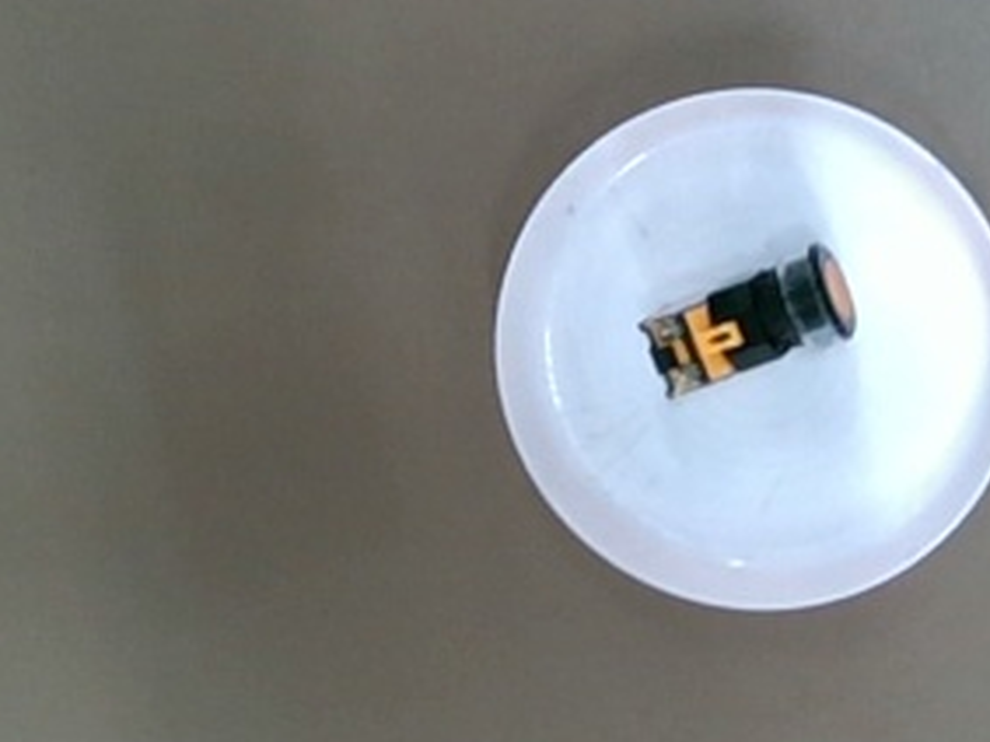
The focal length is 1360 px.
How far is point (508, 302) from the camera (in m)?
0.489
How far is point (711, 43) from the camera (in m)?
0.481
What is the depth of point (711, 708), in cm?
51.4
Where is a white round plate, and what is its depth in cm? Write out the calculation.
Position in the image: (809, 477)
Edge pixels: (759, 92), (759, 607)
Size in pixels = 607 - 92 = 515 px
Physical size ~ 18.3 cm
Depth = focal length * physical size / size in pixels = 1360 * 18.3 / 515 = 48.3 cm
